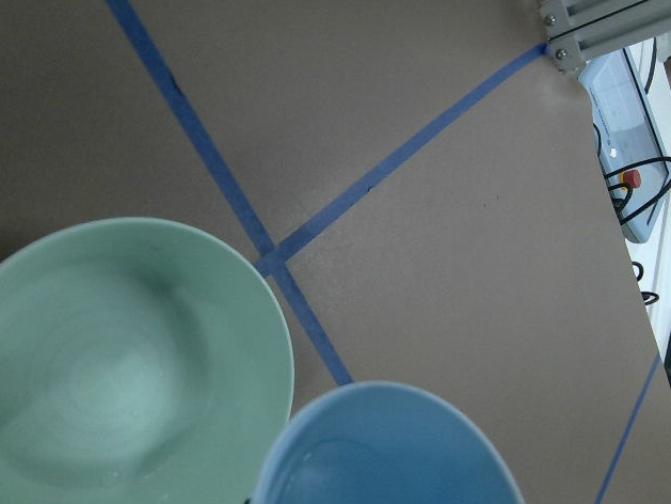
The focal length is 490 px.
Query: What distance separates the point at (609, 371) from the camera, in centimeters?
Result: 50.0 centimeters.
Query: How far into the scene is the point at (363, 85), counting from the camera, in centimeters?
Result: Around 30.6 centimeters.
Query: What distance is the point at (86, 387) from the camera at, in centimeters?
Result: It's roughly 19.3 centimeters from the lens.
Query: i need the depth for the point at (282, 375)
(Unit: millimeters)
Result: Estimated at 202 millimeters.
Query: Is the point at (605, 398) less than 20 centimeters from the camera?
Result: no
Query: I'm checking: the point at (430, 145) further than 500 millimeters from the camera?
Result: no
